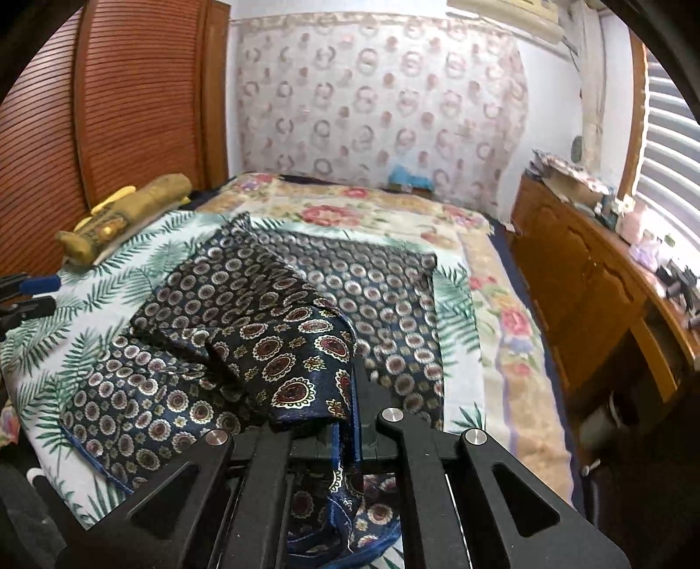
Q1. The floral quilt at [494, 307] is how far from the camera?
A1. The z-distance from the camera to the floral quilt at [494, 307] is 69.0 cm.

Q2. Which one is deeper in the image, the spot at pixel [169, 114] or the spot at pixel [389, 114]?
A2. Of the spot at pixel [389, 114] and the spot at pixel [169, 114], the more remote from the camera is the spot at pixel [389, 114].

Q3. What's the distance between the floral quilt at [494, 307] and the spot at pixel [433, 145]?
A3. Measured point to point, the floral quilt at [494, 307] and the spot at pixel [433, 145] are 148.0 cm apart.

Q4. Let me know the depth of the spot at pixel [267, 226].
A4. The spot at pixel [267, 226] sits 38.3 cm from the camera.

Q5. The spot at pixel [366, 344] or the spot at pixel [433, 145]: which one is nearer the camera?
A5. The nearer to the camera, of the spot at pixel [366, 344] and the spot at pixel [433, 145], is the spot at pixel [366, 344].

